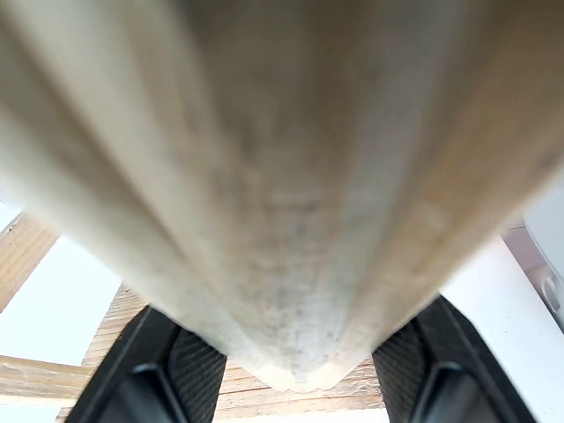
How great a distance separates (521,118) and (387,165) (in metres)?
0.017

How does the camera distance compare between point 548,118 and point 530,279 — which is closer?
point 548,118

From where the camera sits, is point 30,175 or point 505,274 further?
point 505,274

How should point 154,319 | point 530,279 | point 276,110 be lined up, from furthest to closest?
1. point 530,279
2. point 154,319
3. point 276,110

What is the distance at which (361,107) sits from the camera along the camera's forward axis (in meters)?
0.031

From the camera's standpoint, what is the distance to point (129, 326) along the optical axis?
0.061m

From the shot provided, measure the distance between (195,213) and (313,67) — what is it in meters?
0.026

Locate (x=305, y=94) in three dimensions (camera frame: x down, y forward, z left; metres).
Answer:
(-0.015, 0.030, -0.002)

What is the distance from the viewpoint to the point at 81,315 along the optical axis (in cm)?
27.4

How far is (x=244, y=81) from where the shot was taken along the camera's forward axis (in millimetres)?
30

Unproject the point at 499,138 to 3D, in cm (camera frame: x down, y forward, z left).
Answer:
(-1.2, 3.5, -2.7)

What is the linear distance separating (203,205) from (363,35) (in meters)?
0.029

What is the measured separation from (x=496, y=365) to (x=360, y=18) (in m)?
0.064

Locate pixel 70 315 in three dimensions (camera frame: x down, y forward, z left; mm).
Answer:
(91, 277, 227)

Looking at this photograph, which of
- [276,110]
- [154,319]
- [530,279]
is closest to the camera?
[276,110]

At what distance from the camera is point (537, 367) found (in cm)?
16.0

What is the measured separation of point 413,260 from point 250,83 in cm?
3.9

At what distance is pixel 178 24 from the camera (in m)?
0.028

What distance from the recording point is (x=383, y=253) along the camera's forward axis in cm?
4.7

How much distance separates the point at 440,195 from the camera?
0.129 ft

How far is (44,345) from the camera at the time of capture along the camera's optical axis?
259 mm
